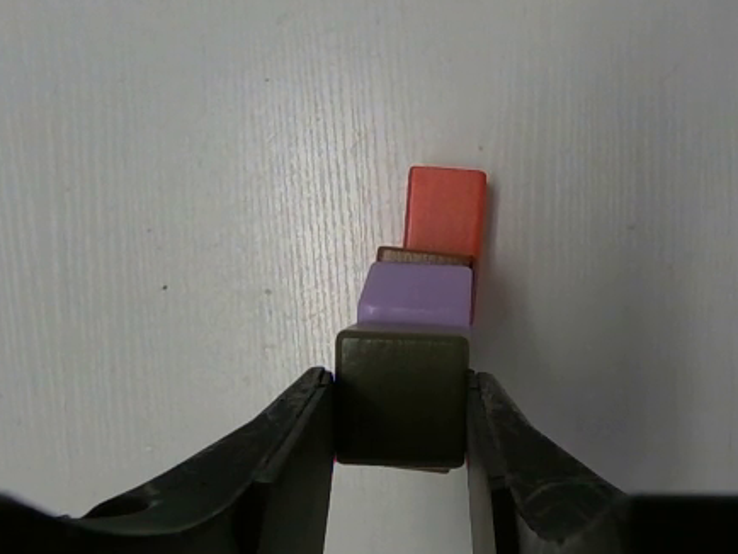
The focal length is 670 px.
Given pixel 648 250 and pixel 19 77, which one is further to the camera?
pixel 19 77

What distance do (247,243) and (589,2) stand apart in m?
0.18

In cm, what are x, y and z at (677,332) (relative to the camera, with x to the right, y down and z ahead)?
(13.2, 2.4, 27.5)

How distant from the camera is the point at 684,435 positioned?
0.28 meters

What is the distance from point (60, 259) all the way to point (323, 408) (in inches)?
8.76

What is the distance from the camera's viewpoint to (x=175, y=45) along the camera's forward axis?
0.981 ft

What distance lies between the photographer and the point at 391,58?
0.941 feet

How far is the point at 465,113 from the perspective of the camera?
28.3cm

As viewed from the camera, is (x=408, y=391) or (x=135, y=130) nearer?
(x=408, y=391)

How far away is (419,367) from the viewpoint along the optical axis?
14.4cm

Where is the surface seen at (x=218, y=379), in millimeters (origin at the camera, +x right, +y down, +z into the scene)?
(-67, 46, 302)

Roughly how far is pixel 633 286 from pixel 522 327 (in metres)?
0.05

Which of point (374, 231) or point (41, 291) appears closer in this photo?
point (374, 231)

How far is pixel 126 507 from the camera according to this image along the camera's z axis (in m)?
0.08

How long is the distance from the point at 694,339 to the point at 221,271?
20.7 cm

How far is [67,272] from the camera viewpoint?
1.016 feet

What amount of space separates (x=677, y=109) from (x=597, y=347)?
105 mm

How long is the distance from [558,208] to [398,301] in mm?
132

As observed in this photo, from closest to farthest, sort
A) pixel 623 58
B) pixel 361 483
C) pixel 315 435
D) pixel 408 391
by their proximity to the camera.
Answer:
pixel 315 435, pixel 408 391, pixel 623 58, pixel 361 483

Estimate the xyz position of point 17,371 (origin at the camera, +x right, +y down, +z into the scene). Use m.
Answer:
(-0.159, 0.043, 0.315)

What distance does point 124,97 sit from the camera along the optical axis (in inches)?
11.92

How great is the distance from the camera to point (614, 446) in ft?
0.92

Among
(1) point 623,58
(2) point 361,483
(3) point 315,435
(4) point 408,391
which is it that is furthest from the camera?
(2) point 361,483
